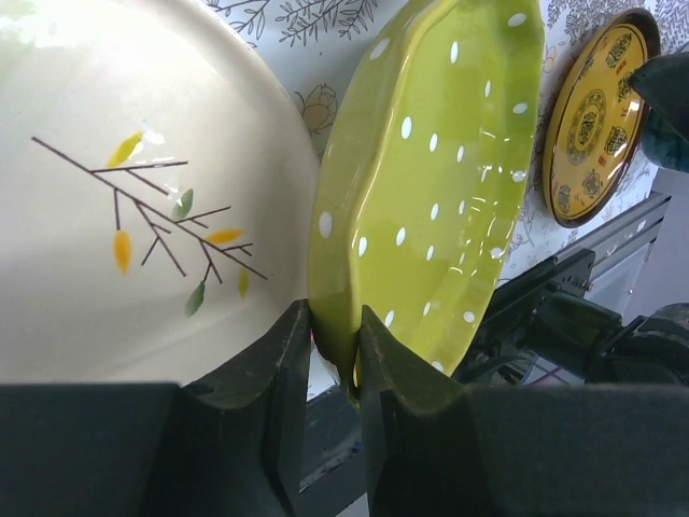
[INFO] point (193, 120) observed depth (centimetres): 14
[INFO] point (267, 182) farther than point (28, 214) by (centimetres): 4
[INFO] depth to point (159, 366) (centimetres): 16
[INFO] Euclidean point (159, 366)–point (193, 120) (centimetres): 9
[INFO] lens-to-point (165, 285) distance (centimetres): 15
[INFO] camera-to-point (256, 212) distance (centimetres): 16
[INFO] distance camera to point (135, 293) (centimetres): 14
